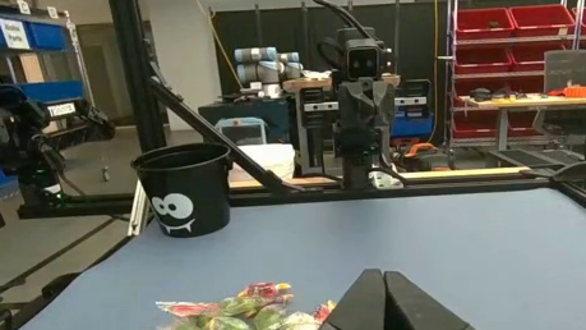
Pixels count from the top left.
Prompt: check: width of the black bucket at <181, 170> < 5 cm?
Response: no

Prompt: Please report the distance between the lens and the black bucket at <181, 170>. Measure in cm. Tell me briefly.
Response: Somewhere near 58.7 cm.

